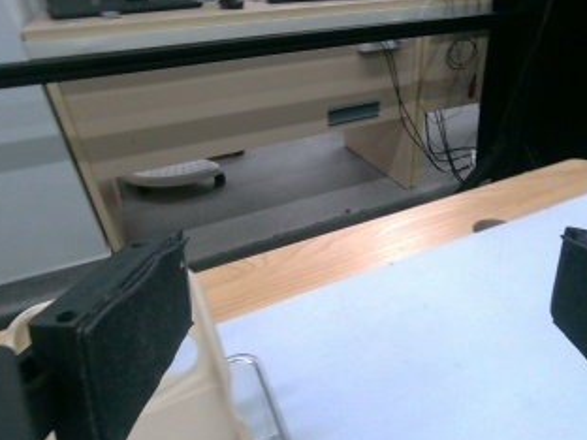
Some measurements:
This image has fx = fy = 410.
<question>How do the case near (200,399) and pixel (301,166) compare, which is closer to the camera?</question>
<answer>the case near (200,399)</answer>
